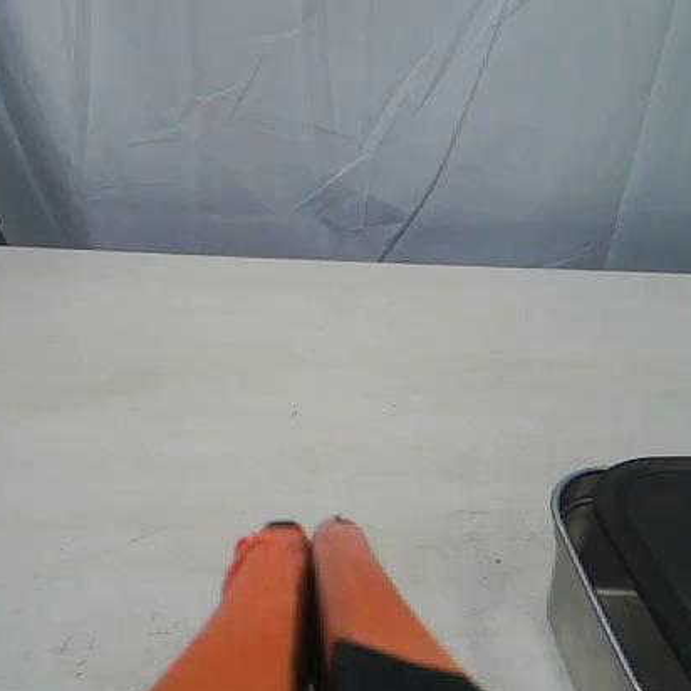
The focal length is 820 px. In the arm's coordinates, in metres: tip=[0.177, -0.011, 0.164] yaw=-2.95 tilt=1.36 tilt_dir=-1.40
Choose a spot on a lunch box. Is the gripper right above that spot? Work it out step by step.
Lunch box: pixel (606, 619)
Going straight down, the gripper lands: below the image
Offset right in the image ≈ 0.121 m
Offset up in the image ≈ 0.114 m
Image right, in the arm's axes = (cos(yaw), sin(yaw)) = (cos(-2.95), sin(-2.95)) = (-0.982, -0.190)
Image up, in the arm's axes = (-sin(yaw), cos(yaw)) = (0.190, -0.982)
Move = offset right × image right + offset up × image up = 0.121 × (-0.982, -0.190) + 0.114 × (0.190, -0.982) = (-0.097, -0.135) m
Goal = tip + move = (0.177, -0.011) + (-0.097, -0.135) = (0.080, -0.146) m
Distance to move = √((-0.097)² + (-0.135)²) = 0.166 m
Lined up (within 0.02 m)? 0.166 ≥ 0.02, so no
